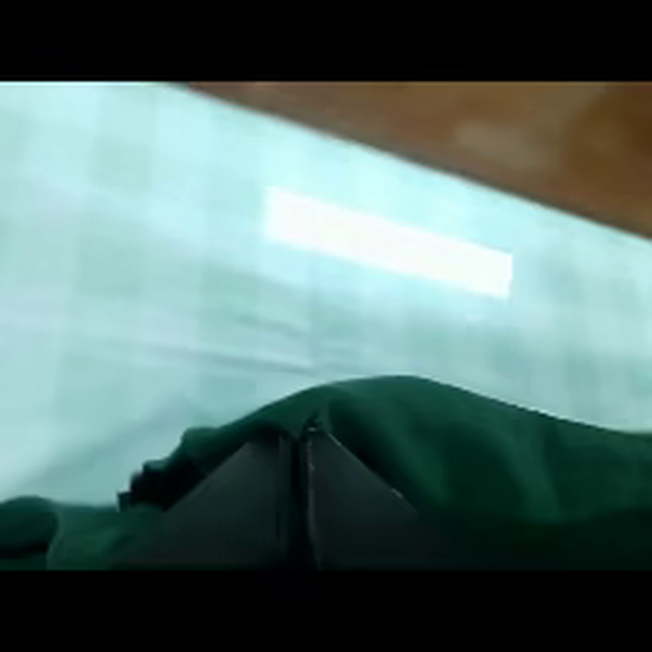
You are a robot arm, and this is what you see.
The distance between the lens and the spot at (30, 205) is 0.409 m.
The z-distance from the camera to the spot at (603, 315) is 0.616 m.
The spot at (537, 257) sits 0.605 m from the camera.
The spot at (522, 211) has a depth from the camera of 0.622 m.
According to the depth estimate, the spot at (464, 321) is 0.535 m from the camera.
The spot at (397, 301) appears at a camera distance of 0.512 m.
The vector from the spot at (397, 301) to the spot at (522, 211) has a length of 0.188 m.
